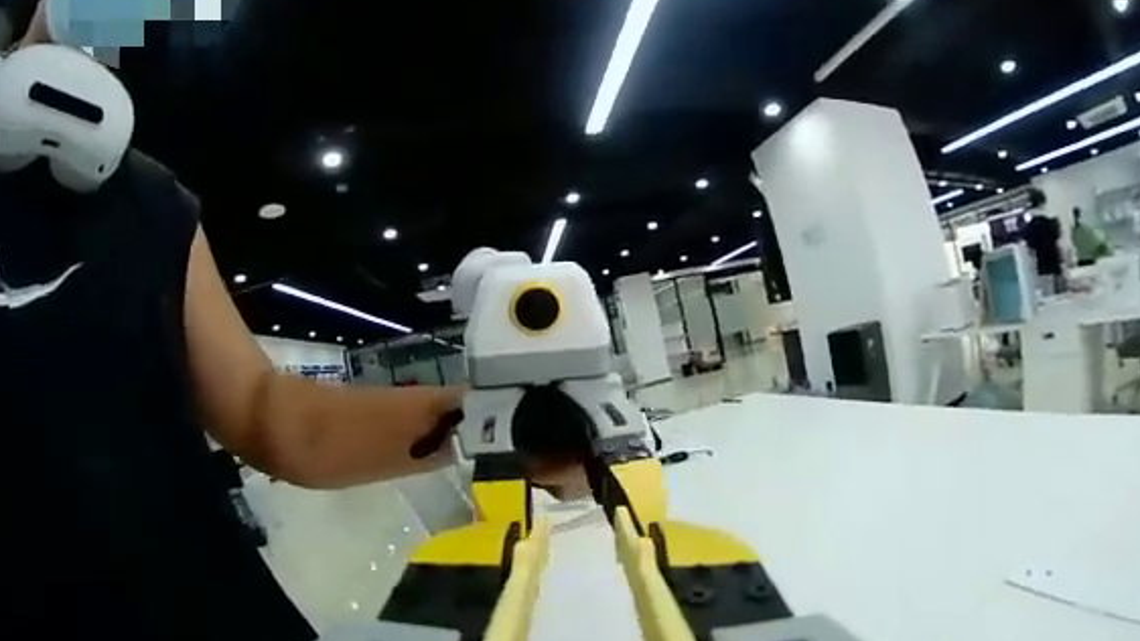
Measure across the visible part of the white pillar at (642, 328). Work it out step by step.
True size: about 150.9 cm
Edges: (632, 277), (653, 383)
Size in the image = sqrt((653 - 632)^2 + (383 - 277)^2) = 108 px
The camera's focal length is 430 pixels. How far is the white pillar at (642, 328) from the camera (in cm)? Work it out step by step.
Depth = focal length * true size / size in the image = 430 * 150.9 / 108 = 600.8 cm
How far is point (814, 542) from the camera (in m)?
0.566
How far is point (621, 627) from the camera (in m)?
0.491
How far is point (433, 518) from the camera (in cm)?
131.3
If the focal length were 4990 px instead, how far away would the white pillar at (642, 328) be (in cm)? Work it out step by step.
Depth = focal length * true size / size in the image = 4990 * 150.9 / 108 = 6972.1 cm
